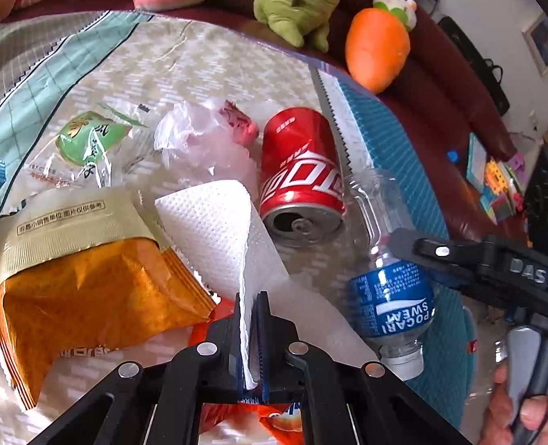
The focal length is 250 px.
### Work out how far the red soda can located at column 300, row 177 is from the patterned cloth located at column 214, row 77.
Around 7.2 inches

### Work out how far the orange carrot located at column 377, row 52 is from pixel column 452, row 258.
Around 31.5 inches

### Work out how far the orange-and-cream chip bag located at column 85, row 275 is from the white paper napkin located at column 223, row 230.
Around 2.8 inches

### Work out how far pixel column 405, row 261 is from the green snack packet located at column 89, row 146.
Around 8.1 inches

